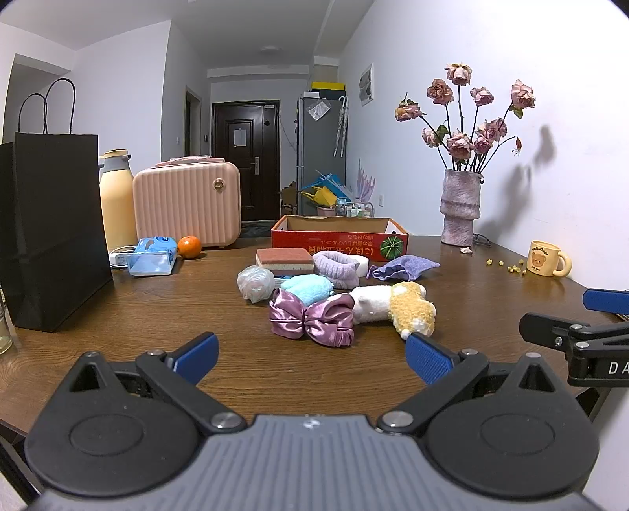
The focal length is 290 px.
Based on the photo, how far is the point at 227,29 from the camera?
254.9 cm

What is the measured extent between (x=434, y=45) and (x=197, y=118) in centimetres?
370.8

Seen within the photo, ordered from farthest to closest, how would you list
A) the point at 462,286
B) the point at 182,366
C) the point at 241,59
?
the point at 241,59
the point at 462,286
the point at 182,366

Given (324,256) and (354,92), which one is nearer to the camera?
(324,256)

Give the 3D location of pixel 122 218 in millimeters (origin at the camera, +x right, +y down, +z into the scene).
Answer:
(-552, -128, 714)

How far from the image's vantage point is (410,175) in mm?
1647

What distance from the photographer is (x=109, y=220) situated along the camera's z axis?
70.1cm

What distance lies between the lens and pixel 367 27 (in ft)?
6.667

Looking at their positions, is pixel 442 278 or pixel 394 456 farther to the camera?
pixel 442 278

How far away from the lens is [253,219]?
199.92 inches

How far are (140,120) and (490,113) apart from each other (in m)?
2.974

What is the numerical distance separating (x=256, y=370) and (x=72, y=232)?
1.400 feet

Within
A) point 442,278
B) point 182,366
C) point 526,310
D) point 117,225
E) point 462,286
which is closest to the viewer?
point 182,366

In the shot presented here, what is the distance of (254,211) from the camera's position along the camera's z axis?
503.7 cm

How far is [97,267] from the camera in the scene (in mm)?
496

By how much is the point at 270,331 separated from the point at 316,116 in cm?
315.7

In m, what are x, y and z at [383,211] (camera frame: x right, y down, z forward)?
(0.529, -0.381, 2.140)

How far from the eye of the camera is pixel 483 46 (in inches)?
30.30

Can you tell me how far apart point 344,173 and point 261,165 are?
204.1 cm

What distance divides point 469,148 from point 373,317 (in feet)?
1.820

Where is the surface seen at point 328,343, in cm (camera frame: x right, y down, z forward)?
(2.0, 10.1, 35.9)

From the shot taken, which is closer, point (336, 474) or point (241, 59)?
point (336, 474)

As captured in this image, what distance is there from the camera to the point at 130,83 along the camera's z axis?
2.191m
